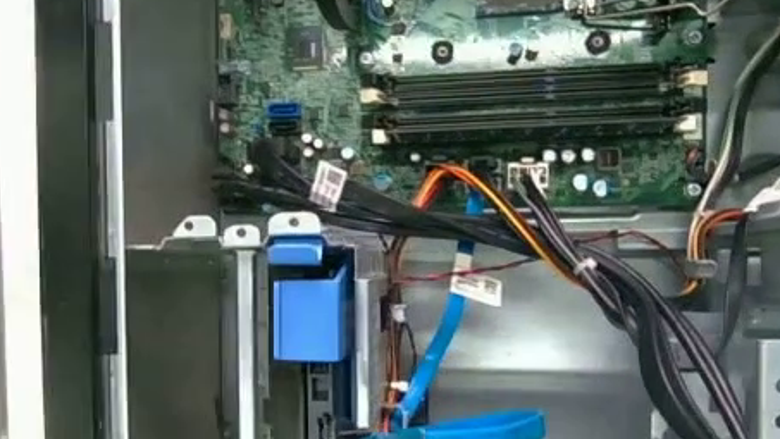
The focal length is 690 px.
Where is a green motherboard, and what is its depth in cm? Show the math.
Position in the image: (422, 14)
Opposite edges: (218, 30), (711, 37)
Apparent size = sqrt((711 - 218)**2 + (37 - 30)**2) = 493 px
Real size ~ 24.8 cm
Distance from the camera = focal length * real size / apparent size = 690 * 24.8 / 493 = 34.7 cm
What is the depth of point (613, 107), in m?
0.325
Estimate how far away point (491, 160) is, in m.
0.332
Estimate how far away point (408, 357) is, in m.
0.348
